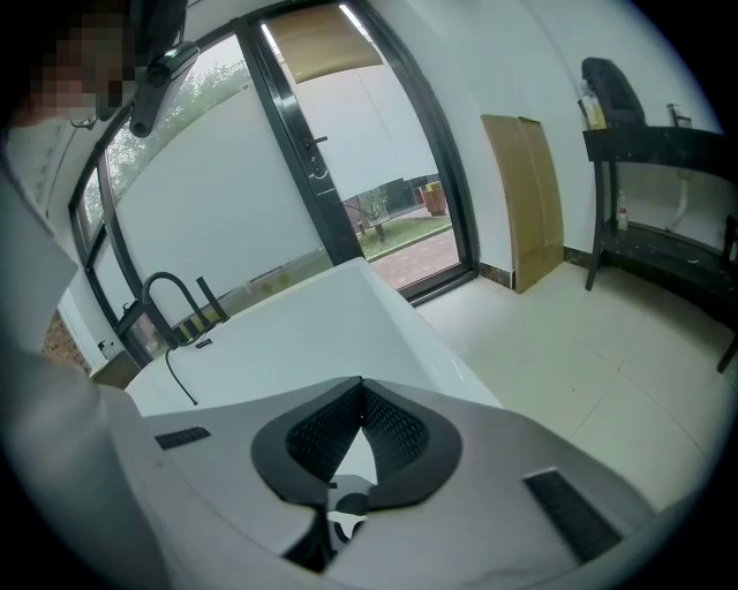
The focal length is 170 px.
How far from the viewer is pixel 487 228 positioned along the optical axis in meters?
0.89

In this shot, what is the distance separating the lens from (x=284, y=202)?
32.31 inches

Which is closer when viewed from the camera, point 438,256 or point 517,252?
point 517,252

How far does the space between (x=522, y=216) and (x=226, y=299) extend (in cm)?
177.5

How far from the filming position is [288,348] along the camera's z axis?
574 millimetres

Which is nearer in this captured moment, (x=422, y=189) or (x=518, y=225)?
(x=518, y=225)

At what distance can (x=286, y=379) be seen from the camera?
59.4cm

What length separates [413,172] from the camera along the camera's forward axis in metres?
0.86

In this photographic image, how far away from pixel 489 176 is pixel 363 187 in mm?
670

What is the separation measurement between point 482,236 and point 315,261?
1.04 m

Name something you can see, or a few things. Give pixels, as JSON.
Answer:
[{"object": "black tap", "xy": [189, 299]}]

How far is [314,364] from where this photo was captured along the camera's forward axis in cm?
59.4

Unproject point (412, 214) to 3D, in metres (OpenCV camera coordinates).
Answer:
(0.276, -0.465, 1.000)

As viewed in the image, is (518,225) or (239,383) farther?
(518,225)

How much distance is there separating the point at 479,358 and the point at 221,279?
4.727 feet

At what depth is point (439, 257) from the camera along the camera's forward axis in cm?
113.6

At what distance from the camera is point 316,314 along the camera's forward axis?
554 millimetres

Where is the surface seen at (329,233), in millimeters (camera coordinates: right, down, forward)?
(-206, -312, 910)
